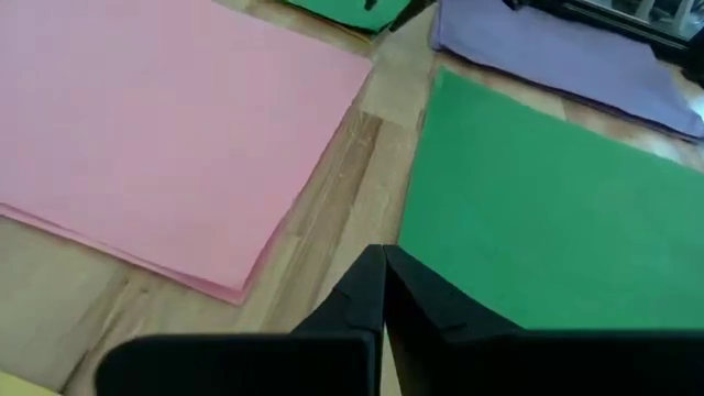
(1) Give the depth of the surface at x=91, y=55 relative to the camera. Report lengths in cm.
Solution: Maybe 22.7 cm.
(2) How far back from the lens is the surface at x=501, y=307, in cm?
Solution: The depth is 18.0 cm.
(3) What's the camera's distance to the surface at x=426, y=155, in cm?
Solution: It's 24.2 cm away.
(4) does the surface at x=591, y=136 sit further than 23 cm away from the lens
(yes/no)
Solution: yes
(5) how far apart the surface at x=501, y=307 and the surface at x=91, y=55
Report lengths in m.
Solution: Somewhere around 0.289 m.
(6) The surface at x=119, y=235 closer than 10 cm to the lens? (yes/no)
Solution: no
